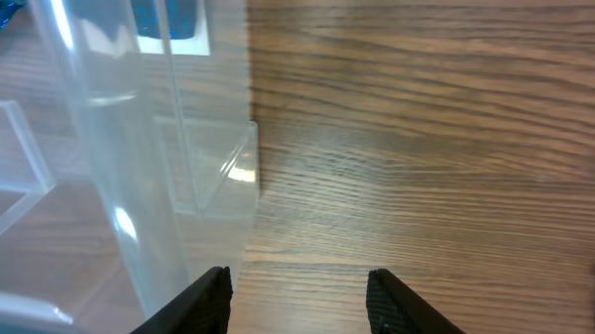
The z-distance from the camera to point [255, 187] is 223 mm.
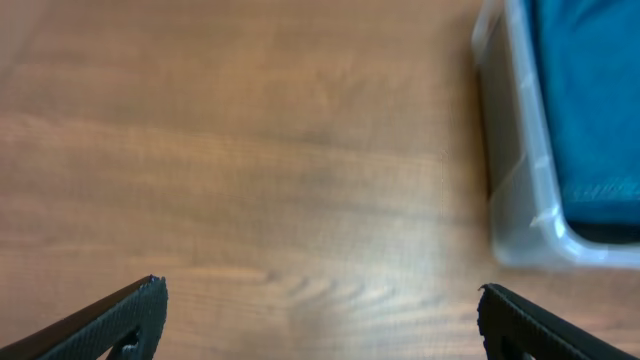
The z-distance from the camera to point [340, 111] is 436 mm.
